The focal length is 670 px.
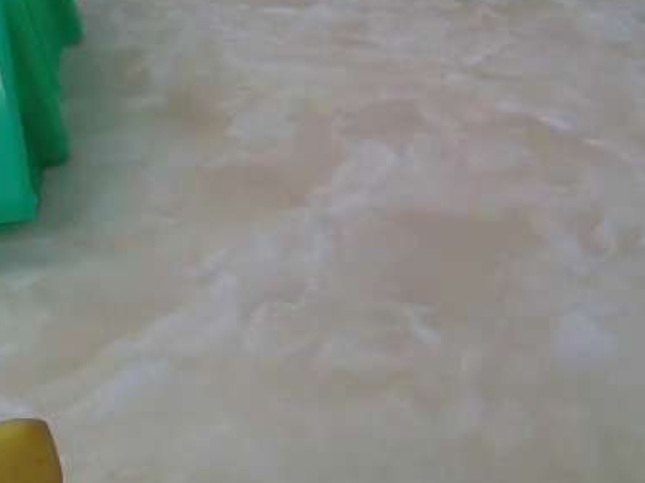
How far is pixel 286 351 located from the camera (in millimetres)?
206

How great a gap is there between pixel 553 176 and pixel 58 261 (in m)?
0.182

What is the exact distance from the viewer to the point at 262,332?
21.1 centimetres

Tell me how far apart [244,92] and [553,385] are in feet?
0.594

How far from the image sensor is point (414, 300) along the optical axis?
216 mm

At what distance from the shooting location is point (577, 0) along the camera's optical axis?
1.123 ft

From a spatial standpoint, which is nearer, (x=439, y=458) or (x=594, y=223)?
(x=439, y=458)

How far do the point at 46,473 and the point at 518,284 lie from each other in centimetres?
15.9

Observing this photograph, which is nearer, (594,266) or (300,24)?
(594,266)

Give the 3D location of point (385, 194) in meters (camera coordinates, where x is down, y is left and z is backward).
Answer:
(-0.018, -0.024, -0.249)

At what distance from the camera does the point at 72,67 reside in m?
0.314

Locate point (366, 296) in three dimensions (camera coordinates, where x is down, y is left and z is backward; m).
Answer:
(0.018, -0.015, -0.218)

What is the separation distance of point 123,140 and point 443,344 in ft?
0.512

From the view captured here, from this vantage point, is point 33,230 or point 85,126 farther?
point 85,126

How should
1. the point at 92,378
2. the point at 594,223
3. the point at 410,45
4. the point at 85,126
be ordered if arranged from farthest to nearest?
the point at 410,45
the point at 85,126
the point at 594,223
the point at 92,378

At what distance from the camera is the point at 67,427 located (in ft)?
0.634

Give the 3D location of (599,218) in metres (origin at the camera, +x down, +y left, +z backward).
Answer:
(-0.008, -0.101, -0.236)

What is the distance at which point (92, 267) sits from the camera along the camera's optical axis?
232 mm

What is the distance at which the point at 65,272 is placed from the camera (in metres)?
0.231

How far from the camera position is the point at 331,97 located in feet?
0.955

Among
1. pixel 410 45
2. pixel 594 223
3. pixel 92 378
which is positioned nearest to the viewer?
pixel 92 378

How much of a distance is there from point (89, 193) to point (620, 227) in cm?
19.6

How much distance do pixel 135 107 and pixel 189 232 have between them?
0.265ft
